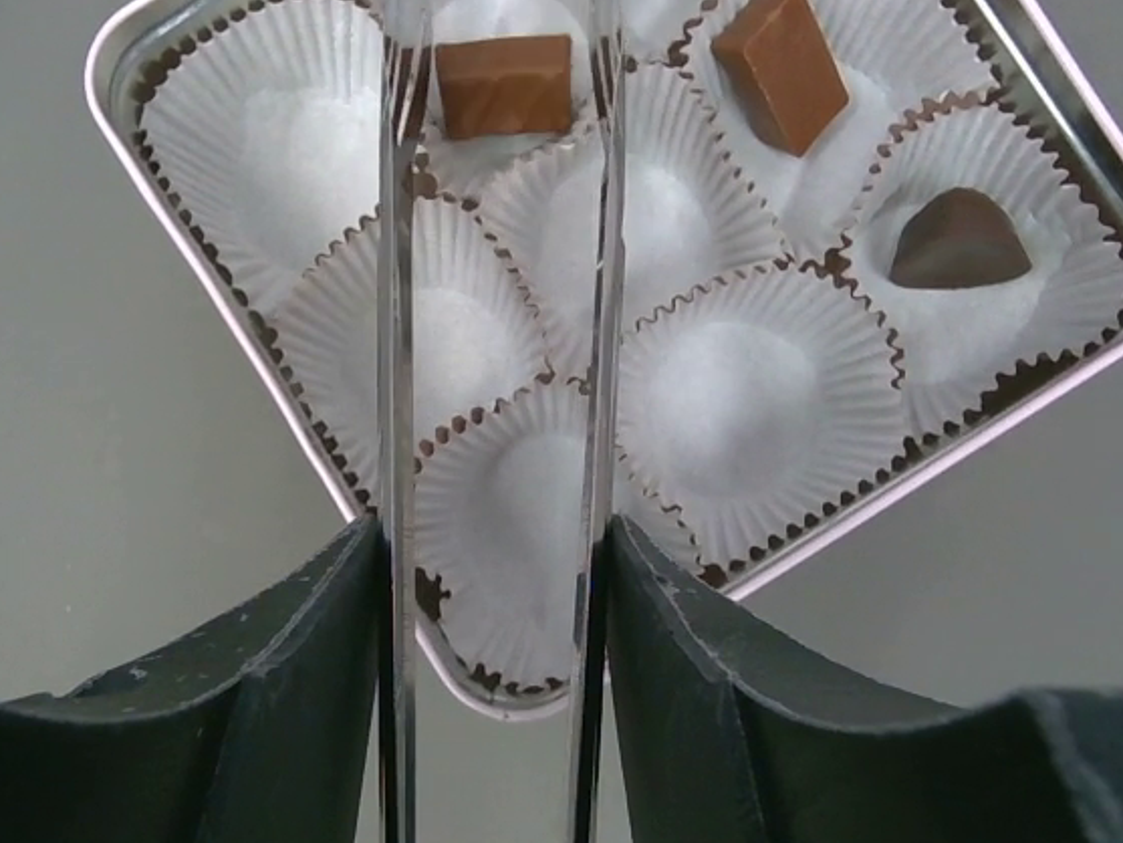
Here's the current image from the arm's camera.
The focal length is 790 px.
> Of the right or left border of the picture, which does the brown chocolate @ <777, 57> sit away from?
left
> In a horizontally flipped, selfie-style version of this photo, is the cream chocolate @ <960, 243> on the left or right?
left
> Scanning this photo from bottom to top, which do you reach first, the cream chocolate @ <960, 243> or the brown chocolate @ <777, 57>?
the cream chocolate
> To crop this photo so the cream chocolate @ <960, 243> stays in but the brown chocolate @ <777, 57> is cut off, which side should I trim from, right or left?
left
